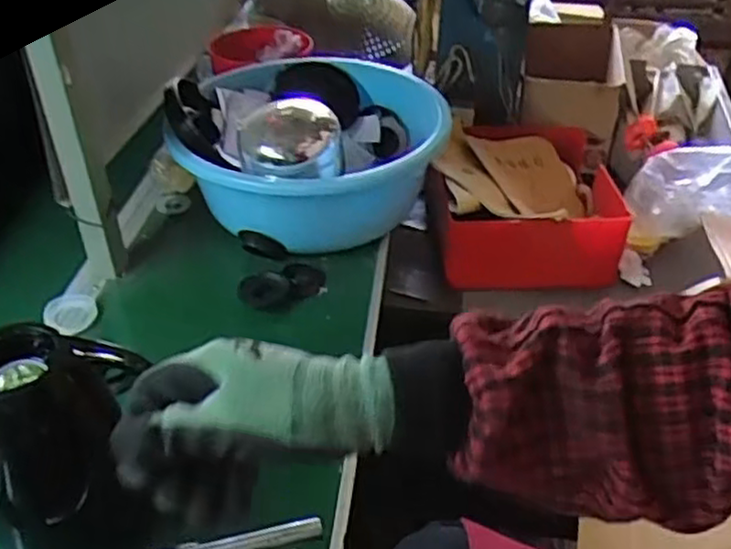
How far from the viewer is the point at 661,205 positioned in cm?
136.3

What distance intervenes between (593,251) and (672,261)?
0.876 ft

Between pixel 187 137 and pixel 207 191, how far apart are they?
6.7 cm

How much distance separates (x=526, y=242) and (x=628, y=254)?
0.815 feet

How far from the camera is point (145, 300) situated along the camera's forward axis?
2.789ft

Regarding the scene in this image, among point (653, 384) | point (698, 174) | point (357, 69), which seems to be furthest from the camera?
point (698, 174)

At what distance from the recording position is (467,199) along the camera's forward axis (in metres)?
1.077

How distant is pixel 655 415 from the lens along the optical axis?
0.355 metres

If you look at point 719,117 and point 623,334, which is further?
point 719,117

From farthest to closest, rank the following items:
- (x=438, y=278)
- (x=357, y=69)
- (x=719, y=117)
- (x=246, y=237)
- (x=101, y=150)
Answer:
(x=719, y=117) → (x=438, y=278) → (x=357, y=69) → (x=246, y=237) → (x=101, y=150)

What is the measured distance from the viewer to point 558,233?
1163mm

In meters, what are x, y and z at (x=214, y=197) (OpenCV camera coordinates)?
(-0.170, -0.087, 0.814)

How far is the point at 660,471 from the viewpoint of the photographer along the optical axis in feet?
1.227

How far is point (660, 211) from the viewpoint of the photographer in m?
1.368

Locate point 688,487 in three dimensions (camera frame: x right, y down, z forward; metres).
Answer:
(0.169, 0.111, 0.376)

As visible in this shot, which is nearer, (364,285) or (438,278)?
(364,285)

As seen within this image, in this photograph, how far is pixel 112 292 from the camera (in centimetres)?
81.1

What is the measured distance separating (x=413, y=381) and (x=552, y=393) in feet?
2.515

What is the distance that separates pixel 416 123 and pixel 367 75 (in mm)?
98

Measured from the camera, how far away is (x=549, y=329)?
1.171 feet

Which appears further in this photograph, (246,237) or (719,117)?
(719,117)

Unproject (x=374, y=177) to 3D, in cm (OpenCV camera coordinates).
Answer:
(1.1, -11.4, 84.2)

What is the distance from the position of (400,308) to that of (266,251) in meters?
0.266
